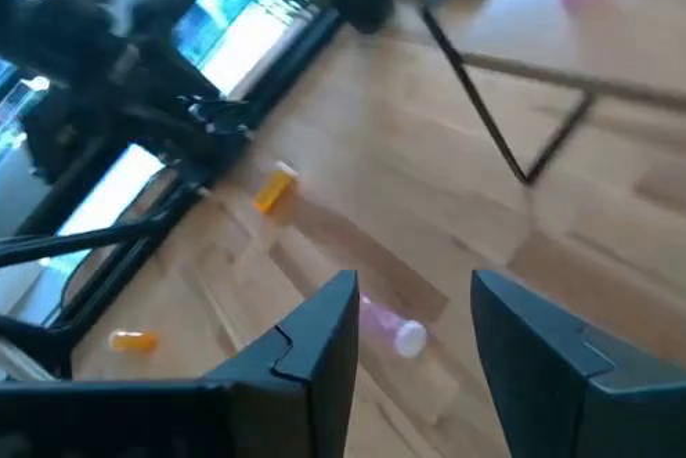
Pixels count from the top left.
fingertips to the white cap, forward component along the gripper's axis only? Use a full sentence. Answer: Depth-wise, along the approach, the white cap lies in front of the fingers by 20.0 cm.
